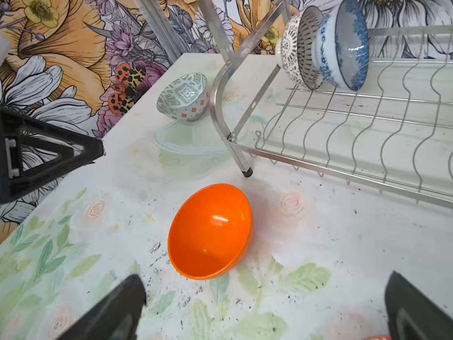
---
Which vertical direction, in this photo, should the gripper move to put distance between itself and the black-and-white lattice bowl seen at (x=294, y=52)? down
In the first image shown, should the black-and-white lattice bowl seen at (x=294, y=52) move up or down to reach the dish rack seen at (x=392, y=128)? down
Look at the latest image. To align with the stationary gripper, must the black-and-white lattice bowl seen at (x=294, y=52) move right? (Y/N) N
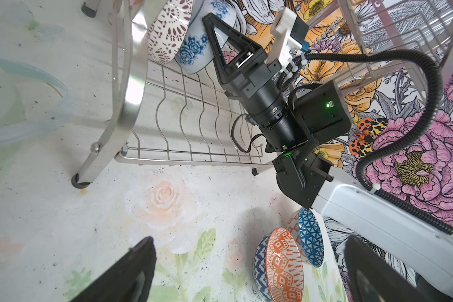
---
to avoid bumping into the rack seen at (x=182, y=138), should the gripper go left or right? right
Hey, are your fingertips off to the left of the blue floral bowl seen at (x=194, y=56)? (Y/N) N
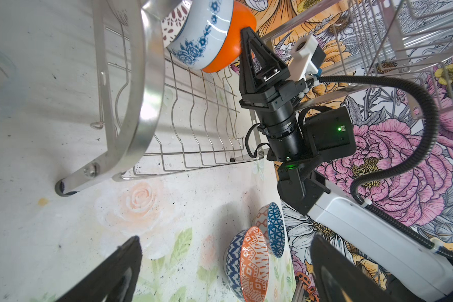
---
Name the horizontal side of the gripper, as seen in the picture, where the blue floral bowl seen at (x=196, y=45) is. left
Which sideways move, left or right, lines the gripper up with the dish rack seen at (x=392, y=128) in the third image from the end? right
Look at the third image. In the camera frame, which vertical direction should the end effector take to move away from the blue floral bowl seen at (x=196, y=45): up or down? down
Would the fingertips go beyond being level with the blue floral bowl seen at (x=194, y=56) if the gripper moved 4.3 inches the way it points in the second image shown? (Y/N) N
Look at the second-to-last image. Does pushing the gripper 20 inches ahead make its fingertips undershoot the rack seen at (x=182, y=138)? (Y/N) N
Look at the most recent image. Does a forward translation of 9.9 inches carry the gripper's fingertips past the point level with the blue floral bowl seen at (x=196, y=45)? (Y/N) Y
